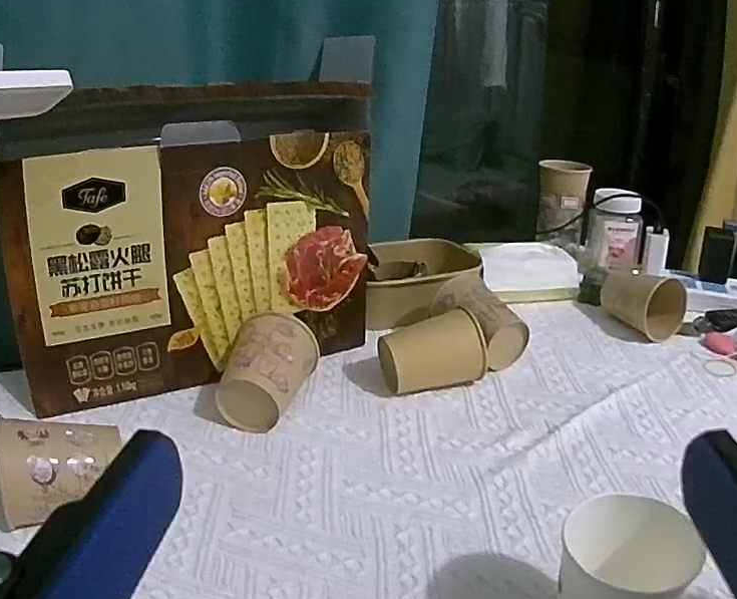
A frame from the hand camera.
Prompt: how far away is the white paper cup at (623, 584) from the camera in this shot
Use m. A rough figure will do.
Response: 0.26 m

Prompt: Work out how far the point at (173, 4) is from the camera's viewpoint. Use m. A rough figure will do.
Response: 0.54 m

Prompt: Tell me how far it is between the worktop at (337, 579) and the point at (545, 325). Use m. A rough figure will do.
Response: 0.43 m

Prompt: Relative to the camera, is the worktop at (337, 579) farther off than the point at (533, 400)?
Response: No

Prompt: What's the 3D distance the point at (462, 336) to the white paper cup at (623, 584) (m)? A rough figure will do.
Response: 0.31 m

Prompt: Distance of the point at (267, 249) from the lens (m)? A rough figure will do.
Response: 0.54 m

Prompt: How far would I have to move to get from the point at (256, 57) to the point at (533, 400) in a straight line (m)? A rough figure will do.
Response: 0.45 m

